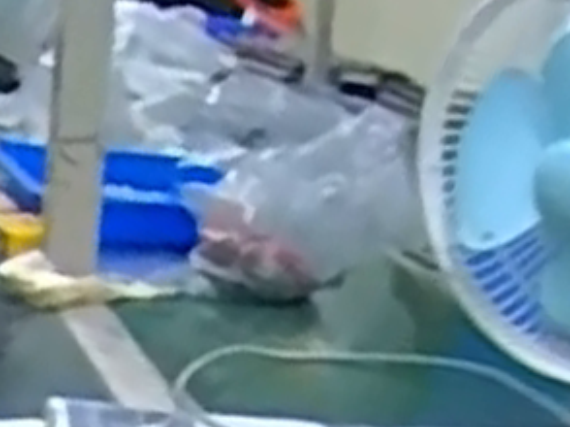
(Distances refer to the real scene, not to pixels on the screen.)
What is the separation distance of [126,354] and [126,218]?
39.4cm

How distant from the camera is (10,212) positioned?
136.7 cm

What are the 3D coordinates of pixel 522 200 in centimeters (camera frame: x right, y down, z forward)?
(12.8, -0.7, 80.0)

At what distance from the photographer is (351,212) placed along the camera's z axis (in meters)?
1.310

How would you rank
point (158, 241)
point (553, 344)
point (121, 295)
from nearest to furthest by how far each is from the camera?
point (553, 344)
point (121, 295)
point (158, 241)

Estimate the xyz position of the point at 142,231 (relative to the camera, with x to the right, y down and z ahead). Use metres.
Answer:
(-0.131, 0.018, 1.407)

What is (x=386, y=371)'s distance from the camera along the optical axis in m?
1.108

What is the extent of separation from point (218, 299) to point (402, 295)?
0.745 ft

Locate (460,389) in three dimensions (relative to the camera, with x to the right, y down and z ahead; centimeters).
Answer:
(12.6, 12.6, 106.9)

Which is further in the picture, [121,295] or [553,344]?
[121,295]

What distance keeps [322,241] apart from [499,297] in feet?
1.620

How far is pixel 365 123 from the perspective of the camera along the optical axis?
1.300 meters

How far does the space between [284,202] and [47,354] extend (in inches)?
13.88

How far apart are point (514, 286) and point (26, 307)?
0.442 m

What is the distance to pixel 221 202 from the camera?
52.01 inches

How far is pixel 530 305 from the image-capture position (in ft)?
2.726

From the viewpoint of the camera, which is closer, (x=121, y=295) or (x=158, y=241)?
(x=121, y=295)

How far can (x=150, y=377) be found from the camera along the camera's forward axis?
1010mm

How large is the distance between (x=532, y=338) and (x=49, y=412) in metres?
0.289

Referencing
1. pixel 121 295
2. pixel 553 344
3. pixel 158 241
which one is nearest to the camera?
pixel 553 344

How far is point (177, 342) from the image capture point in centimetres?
122.8

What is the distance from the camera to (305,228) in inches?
52.93
